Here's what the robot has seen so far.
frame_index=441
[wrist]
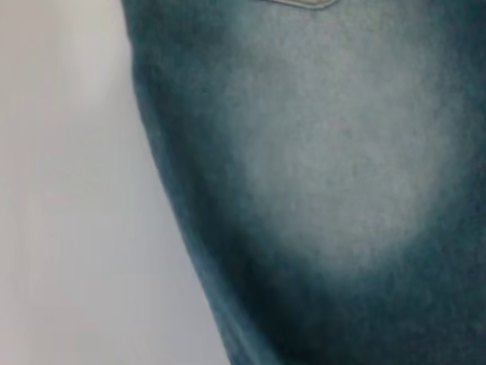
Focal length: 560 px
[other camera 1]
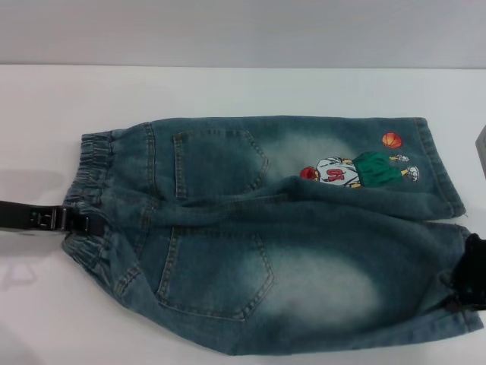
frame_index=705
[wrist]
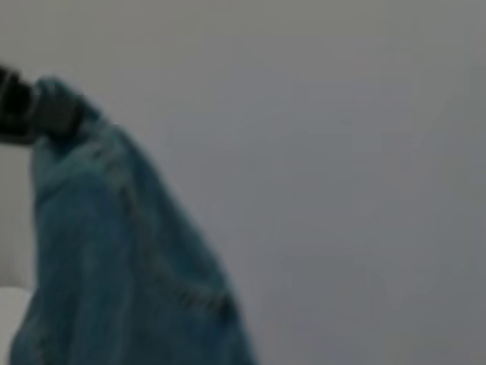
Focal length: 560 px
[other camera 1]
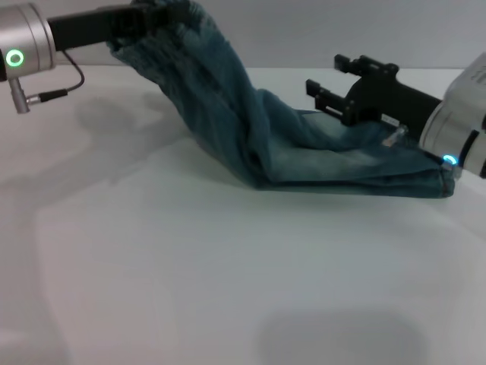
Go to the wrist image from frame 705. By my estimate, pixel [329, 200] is 38.4 cm from the camera.
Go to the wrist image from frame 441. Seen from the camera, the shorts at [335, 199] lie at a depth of 23.2 cm.
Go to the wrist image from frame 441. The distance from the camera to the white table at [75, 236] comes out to 25.2 cm.
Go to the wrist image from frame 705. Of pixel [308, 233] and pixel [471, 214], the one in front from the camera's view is pixel [471, 214].
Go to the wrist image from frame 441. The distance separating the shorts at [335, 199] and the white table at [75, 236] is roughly 11.6 cm.
